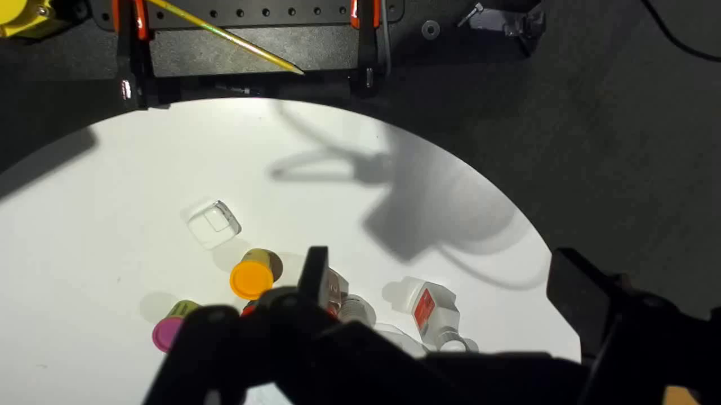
The clamp at [367, 45] has a depth from the camera of forty-six centimetres.
The camera is separated from point [602, 197] by one hundred forty centimetres.
Of point [93, 277] and point [564, 181], the lower depth value goes to point [93, 277].
Between point [659, 41] and point [430, 328], the object deeper in the scene is point [659, 41].
The direct distance between the clamp at [367, 45] and point [623, 163] works out to one hundred twenty-five centimetres.
The camera sees point [166, 96] at a depth of forty-seven centimetres.
The camera is separated from point [623, 163] by one hundred thirty-seven centimetres.
